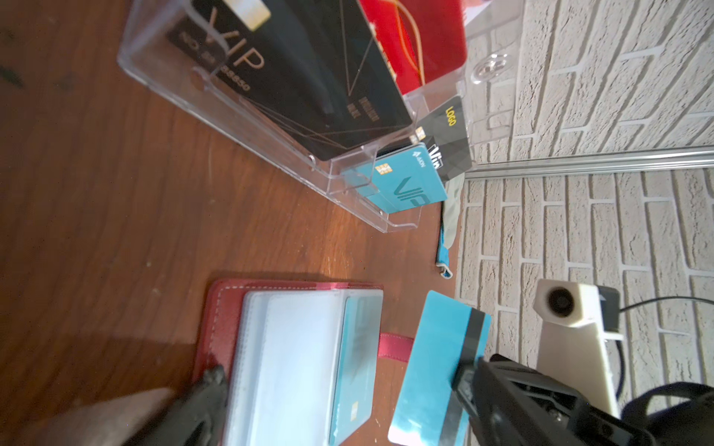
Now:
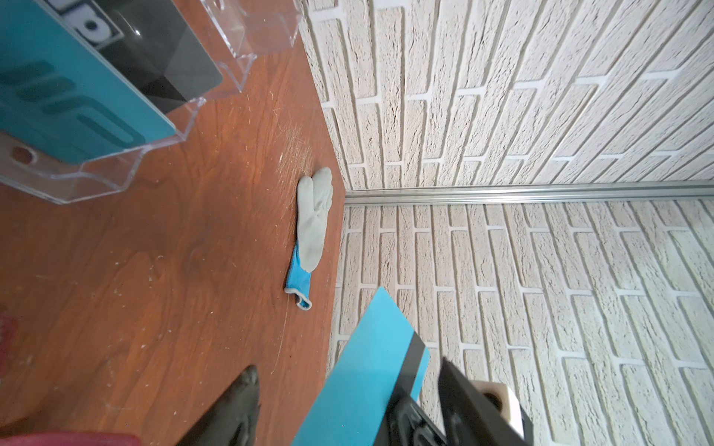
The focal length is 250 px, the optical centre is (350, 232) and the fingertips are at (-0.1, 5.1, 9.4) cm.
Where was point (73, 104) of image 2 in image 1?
[414, 196]
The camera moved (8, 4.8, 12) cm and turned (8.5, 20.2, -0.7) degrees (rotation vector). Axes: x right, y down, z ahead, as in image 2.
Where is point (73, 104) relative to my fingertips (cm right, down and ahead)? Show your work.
Same point in image 1: (414, 196)
Lens distortion: small
Without the rotation = (414, 196) rotated by (-8.5, -20.2, 0.7) degrees = (324, 234)
Parallax in x = 324 - 73 = 251 px
Pixels from centre = 324 - 350 = -26 px
Depth = (focal length * move right - pixels from centre * move ahead) / parallax = (250 * 8 - (-26) * 12) / 251 = (2000 - (-312)) / 251 = 2312 / 251 = 9.2 cm
Right of the camera ≈ -10.3 cm
Down from the camera ≈ -4.5 cm
Offset = (right, down, depth) - fingertips = (-10.3, -4.5, 9.2) - (-0.1, 5.1, 9.4) = (-10.2, -9.6, -0.2) cm
If I closed now, would that point be between the fingertips? no
